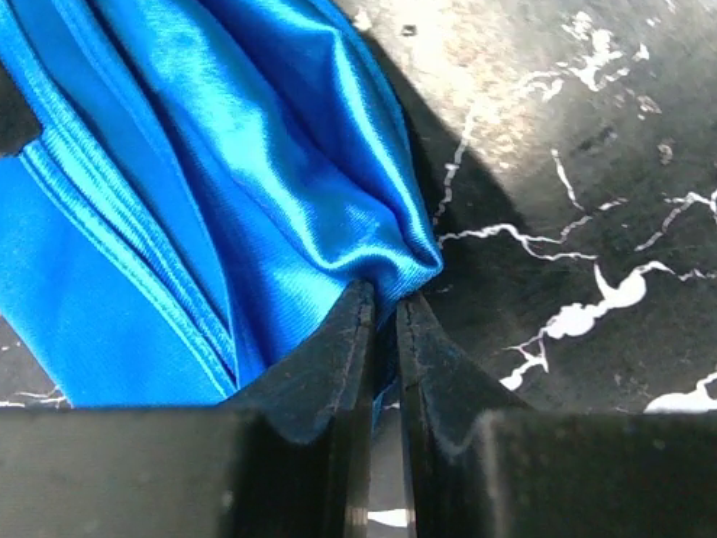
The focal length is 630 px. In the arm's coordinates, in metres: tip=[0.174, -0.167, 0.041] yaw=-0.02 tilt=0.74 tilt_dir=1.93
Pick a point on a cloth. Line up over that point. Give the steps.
Cloth: at (165, 238)
Where the gripper would land: (421, 264)
Gap right in the picture ~ -0.079 m
Gap up in the picture ~ 0.003 m
Picture right, in the arm's axes = (cos(yaw), sin(yaw)) = (cos(-0.02), sin(-0.02)) = (1.000, -0.020)
Picture up, in the arm's axes = (-sin(yaw), cos(yaw)) = (0.020, 1.000)
Move = gap right * picture right + gap up * picture up = -0.079 * (1.000, -0.020) + 0.003 * (0.020, 1.000) = (-0.079, 0.005) m
Goal = tip + move = (0.174, -0.167) + (-0.079, 0.005) = (0.095, -0.162) m
Length of the move = sqrt((-0.079)**2 + 0.005**2) = 0.079 m
Already lined up (within 0.02 m)? 0.079 >= 0.02, so no
